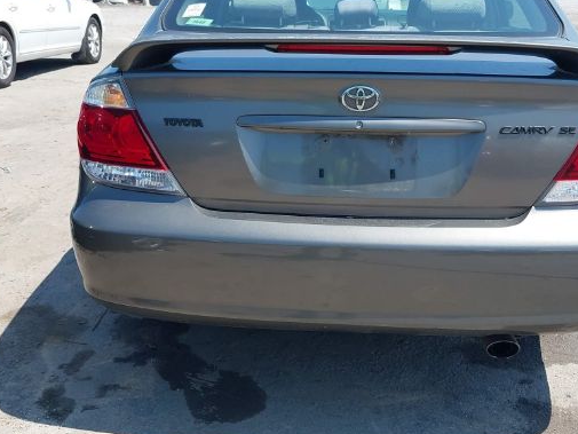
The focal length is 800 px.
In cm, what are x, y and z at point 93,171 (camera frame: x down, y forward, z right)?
(-15, 267, -65)

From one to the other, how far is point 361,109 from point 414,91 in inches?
6.7

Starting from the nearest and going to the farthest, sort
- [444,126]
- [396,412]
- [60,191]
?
[444,126]
[396,412]
[60,191]

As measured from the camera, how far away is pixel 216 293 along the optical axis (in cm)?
252

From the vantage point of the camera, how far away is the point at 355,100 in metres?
2.38

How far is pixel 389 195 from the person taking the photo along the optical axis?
2435mm

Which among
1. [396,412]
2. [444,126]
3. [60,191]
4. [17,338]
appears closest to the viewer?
[444,126]

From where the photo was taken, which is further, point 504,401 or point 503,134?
point 504,401

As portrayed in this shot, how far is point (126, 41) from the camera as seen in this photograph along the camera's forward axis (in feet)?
49.7

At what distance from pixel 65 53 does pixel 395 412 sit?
935 cm

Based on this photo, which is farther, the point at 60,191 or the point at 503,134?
the point at 60,191

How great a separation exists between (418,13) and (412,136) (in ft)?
3.10

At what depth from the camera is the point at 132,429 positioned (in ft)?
9.03

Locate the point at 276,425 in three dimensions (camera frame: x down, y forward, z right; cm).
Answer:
(71, 279, -4)

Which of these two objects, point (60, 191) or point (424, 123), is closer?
point (424, 123)

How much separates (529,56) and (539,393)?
1.27 meters

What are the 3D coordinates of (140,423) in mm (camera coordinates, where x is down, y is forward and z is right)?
(697, 2790, -504)

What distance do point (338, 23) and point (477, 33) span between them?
59cm

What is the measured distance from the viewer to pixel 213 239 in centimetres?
247

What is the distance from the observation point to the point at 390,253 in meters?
2.41

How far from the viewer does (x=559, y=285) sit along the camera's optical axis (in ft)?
8.03

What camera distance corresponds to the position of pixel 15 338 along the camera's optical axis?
339cm

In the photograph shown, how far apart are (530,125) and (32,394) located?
1.97m
